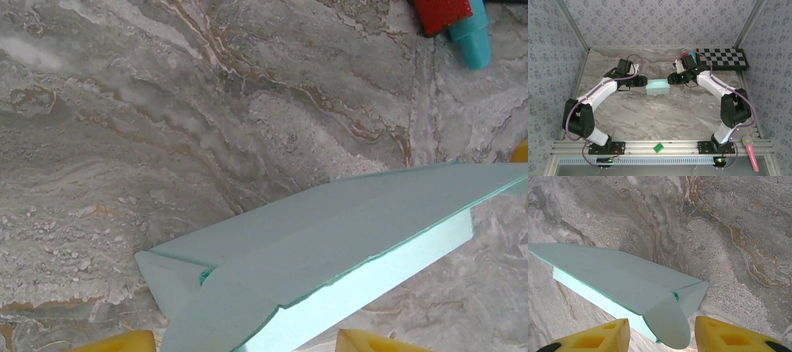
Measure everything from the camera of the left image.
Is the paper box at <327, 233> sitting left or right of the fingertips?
right

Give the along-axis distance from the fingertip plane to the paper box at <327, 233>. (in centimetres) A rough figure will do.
5 cm

